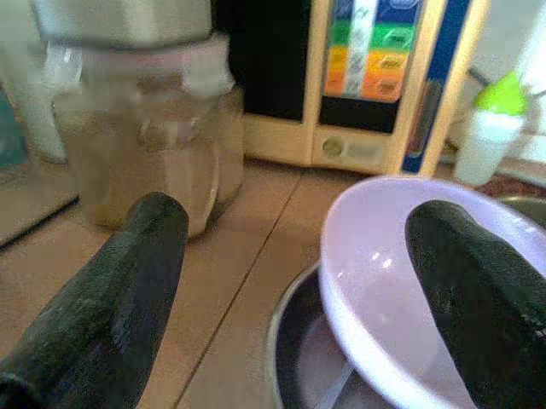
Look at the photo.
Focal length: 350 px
Taking 500 mm as the threshold, is the spot at (27,85) beyond it from the camera? Return JSON. -> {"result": false}
Depth order question: does the bowl seen at (375,280) come after the spot at (521,37) going away from the camera? Return JSON. -> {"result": false}
depth from camera for the spot at (155,115)
[mm] Return JSON. -> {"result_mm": 221}
I want to know how far the bowl seen at (375,280) is from the spot at (234,345). [mm] Return JSON. -> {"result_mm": 95}
Which is at a greater distance from the camera, the spot at (297,104) or the spot at (234,345)? Return JSON. -> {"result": "spot at (297,104)"}
At what distance from the camera does the spot at (532,292) appear, in mm? Return JSON. -> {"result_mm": 62}
